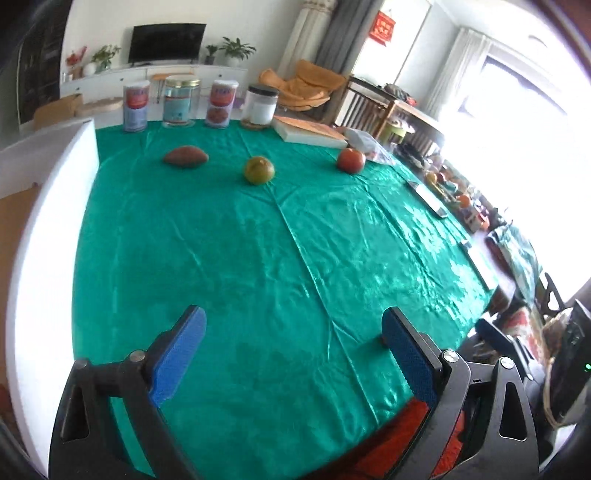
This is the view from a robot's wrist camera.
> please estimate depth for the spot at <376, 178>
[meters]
0.568 m
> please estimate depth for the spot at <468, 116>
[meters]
2.074 m
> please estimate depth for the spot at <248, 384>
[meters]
0.179 m
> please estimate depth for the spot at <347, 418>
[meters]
0.177 m
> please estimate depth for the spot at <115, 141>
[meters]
0.343 m
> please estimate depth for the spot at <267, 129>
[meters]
0.563 m
